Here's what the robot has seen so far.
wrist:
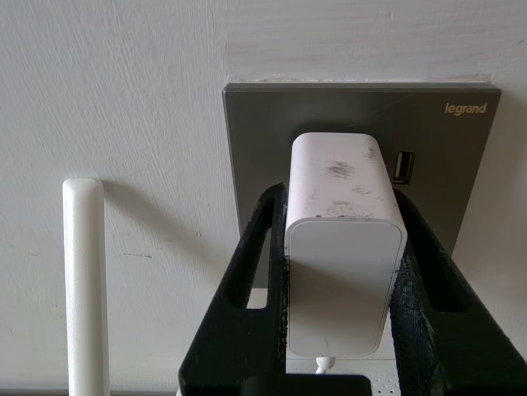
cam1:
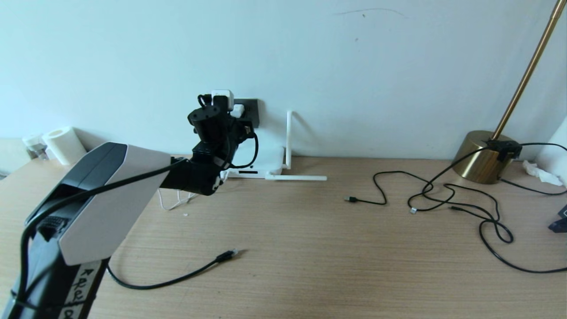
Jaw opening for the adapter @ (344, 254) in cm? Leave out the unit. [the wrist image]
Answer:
3.1
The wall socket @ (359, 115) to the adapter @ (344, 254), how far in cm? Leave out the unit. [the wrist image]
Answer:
4.9
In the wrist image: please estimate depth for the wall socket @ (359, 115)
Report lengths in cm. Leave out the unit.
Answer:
12.2
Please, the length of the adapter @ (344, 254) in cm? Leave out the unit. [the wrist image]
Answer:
7.4
